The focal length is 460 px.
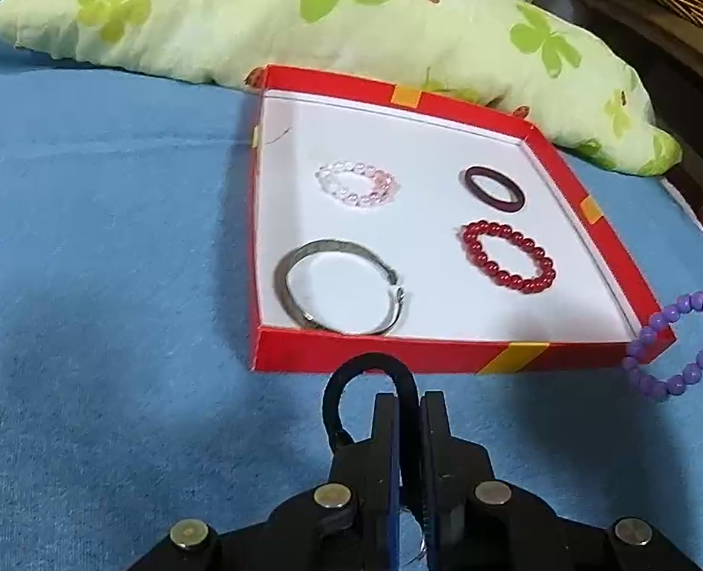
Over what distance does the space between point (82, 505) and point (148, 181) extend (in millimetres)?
191

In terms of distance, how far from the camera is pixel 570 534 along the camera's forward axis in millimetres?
67

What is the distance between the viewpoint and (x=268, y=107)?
0.34 metres

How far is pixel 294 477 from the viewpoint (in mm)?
169

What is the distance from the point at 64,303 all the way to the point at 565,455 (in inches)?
10.23

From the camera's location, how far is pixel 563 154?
1.528 ft

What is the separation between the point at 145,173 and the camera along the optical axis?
10.32 inches

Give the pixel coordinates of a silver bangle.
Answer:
(339, 294)

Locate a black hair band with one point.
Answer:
(361, 395)

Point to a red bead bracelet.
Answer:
(508, 254)

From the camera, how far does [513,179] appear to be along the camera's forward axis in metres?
0.37

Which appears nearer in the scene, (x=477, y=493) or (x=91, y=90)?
(x=477, y=493)

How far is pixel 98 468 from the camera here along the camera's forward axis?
0.484ft

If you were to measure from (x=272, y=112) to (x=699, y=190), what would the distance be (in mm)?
852

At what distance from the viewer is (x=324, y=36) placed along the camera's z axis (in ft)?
1.14

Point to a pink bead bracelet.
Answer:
(355,183)

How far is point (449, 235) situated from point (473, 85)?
0.19 meters

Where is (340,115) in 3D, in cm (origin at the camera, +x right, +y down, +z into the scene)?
(-1.1, -13.9, 35.6)

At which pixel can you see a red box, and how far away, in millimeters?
[315, 352], 187 millimeters

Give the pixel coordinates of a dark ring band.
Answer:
[491,188]

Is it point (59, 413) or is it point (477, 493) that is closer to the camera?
point (477, 493)

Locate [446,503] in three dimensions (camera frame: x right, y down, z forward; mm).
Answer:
(18, 42, 80)

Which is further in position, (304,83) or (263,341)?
(304,83)
